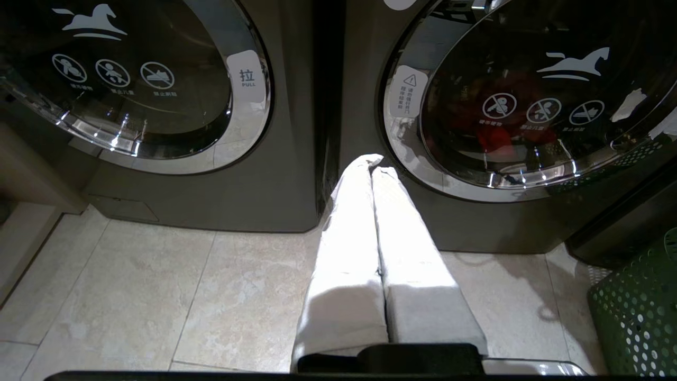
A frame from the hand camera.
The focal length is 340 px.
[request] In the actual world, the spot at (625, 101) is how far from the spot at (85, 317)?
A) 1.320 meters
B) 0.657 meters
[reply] A
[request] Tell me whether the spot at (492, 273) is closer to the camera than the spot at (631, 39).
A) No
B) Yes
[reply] A
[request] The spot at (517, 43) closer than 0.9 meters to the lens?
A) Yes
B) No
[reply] A
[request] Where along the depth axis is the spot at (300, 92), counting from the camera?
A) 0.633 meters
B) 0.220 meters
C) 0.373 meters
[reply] A
